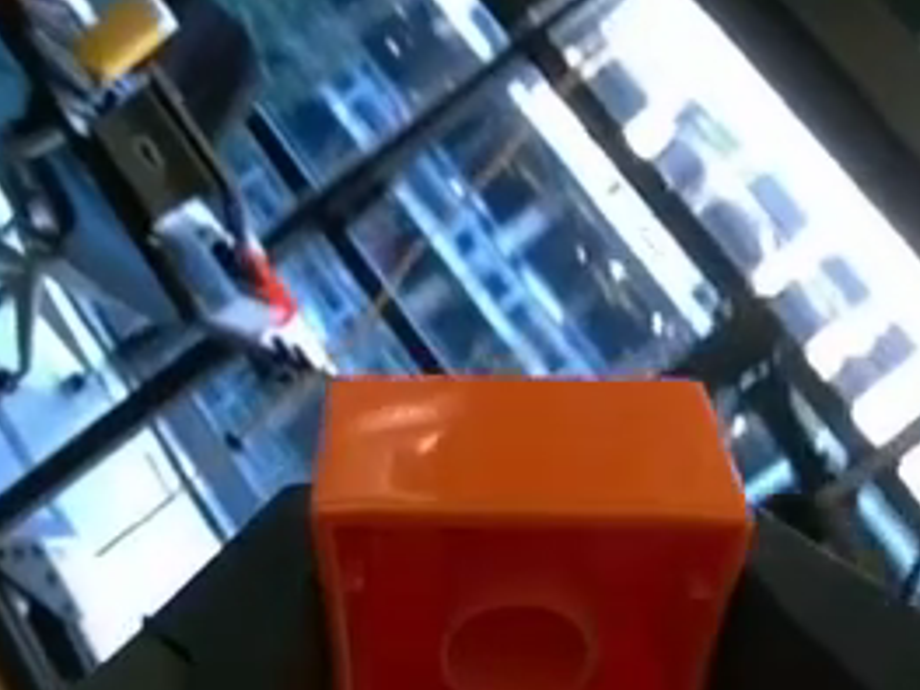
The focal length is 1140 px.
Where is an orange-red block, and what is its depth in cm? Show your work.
Position in the image: (526, 502)
Opposite edges: (337, 674), (704, 674)
Apparent size = 704 − 337 = 367 px
True size ≈ 2.8 cm
Depth = focal length × true size ÷ apparent size = 1140 × 2.8 ÷ 367 = 8.7 cm
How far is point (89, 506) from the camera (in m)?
2.641
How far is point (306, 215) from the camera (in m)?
3.662
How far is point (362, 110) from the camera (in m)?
3.698
